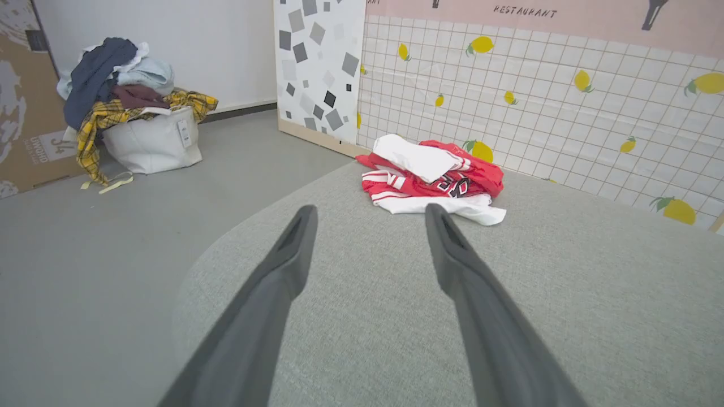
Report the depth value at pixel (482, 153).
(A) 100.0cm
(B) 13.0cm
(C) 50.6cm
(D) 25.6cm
A
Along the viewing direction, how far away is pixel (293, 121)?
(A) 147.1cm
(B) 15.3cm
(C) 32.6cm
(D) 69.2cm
A
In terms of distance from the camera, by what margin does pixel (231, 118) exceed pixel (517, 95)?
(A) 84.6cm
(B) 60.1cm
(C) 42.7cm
A
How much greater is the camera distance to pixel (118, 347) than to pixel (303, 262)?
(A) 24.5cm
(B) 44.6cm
B
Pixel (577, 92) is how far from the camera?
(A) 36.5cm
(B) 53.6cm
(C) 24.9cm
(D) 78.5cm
D
